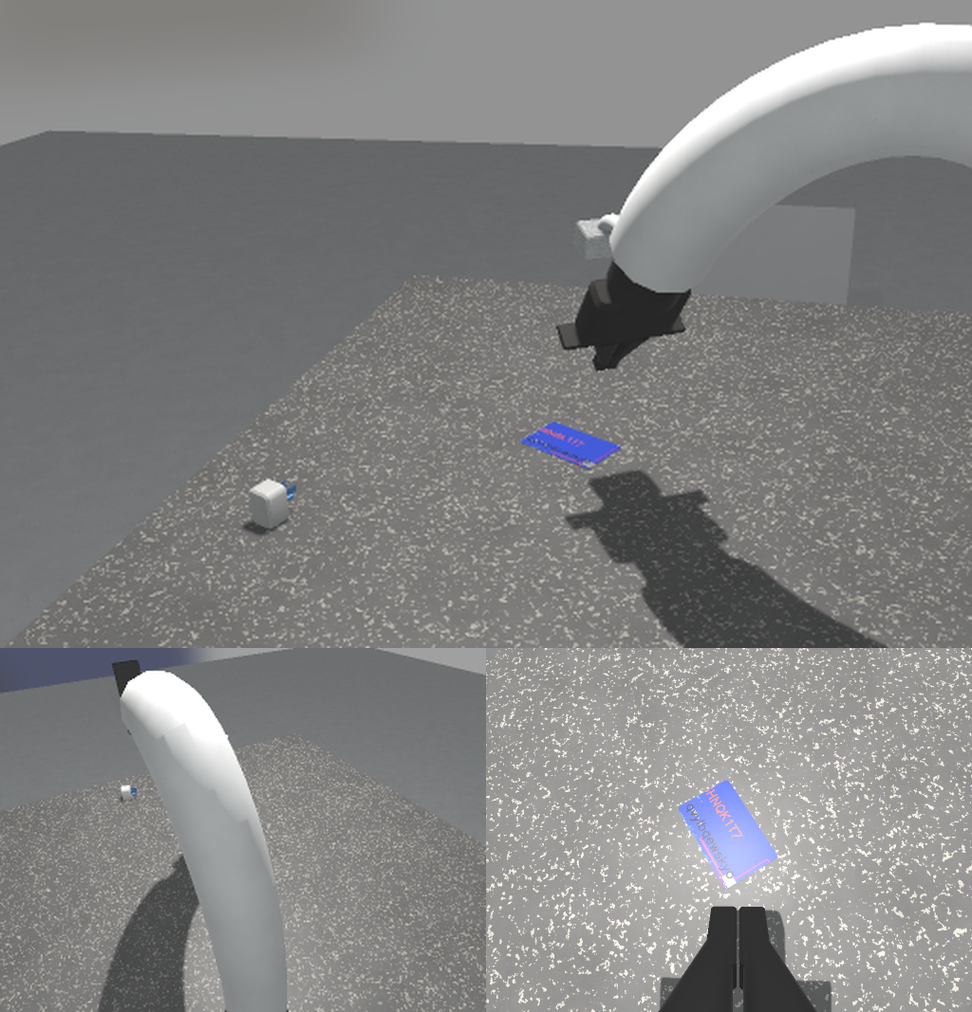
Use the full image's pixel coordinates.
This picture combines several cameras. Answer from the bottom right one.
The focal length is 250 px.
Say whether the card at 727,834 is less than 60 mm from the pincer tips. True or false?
false
